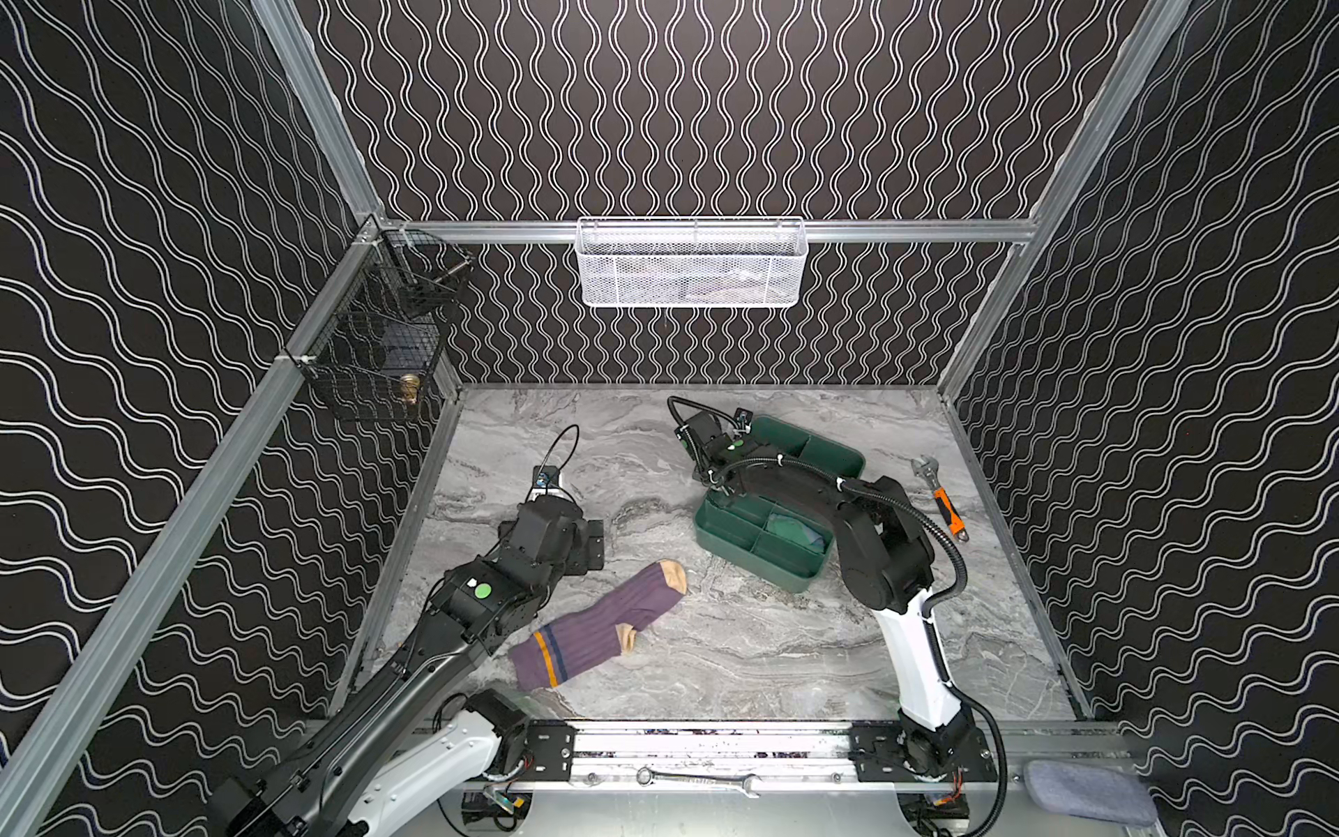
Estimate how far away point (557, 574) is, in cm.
61.5
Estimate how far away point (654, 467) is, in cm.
109.0
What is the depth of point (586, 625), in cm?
87.5
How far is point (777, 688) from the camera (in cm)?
82.0
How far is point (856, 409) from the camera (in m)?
1.196
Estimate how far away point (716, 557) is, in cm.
95.4
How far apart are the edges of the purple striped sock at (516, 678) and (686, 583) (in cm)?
31.2
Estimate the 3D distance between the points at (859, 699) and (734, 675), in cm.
19.6
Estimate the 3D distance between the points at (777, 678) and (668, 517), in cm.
34.4
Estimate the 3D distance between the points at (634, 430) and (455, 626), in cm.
69.9
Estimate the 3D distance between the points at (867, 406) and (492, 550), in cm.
91.8
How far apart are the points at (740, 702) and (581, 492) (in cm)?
48.0
